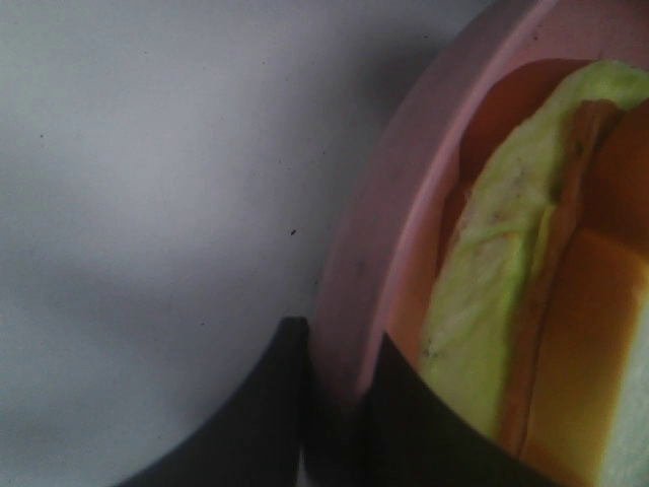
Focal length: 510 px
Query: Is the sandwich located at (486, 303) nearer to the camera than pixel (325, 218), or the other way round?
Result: Pretty sure it's the sandwich located at (486, 303).
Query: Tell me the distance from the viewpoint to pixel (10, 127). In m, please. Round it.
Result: Estimated at 0.15 m.
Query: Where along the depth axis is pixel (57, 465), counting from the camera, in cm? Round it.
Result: The depth is 19 cm.
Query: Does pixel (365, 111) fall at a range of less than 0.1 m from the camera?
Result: no
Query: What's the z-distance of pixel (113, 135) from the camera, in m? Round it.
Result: Around 0.16 m.
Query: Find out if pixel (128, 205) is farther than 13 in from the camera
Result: no
